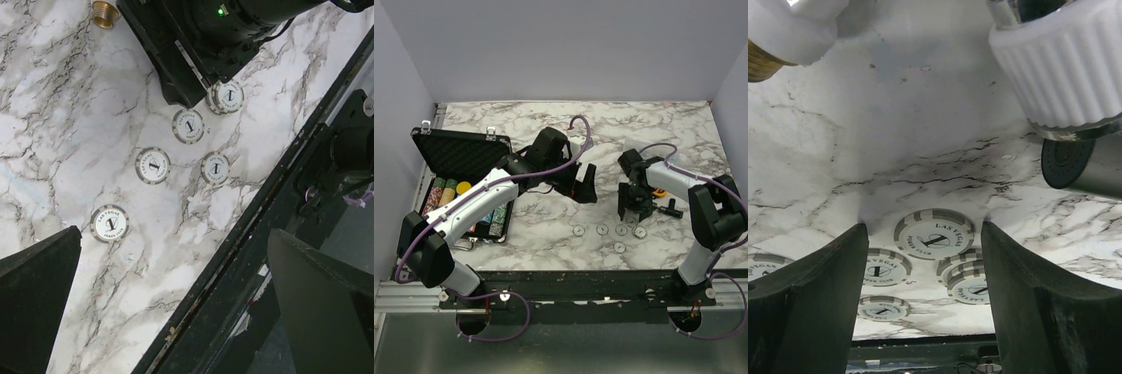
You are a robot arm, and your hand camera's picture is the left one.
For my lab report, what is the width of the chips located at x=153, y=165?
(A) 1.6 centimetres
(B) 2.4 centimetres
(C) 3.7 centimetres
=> C
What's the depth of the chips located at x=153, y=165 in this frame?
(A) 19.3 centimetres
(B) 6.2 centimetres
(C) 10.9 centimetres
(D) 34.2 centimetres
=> D
